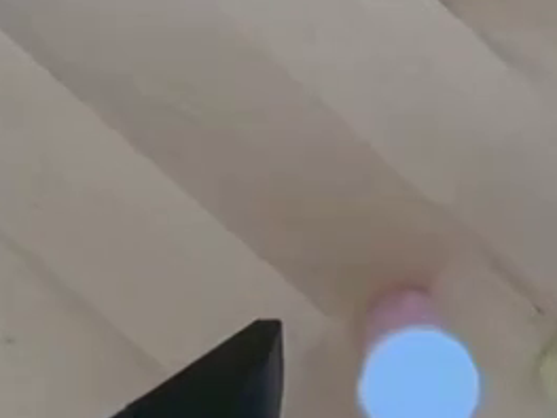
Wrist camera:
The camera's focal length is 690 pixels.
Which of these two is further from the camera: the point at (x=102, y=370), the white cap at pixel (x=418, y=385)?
the point at (x=102, y=370)
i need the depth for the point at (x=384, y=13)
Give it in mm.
209 mm
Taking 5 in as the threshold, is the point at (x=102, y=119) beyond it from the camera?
yes
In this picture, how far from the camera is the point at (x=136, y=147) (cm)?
22.1 cm
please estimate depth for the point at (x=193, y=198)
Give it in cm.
22.0 cm
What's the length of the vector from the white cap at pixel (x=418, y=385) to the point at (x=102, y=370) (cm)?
11.7 cm
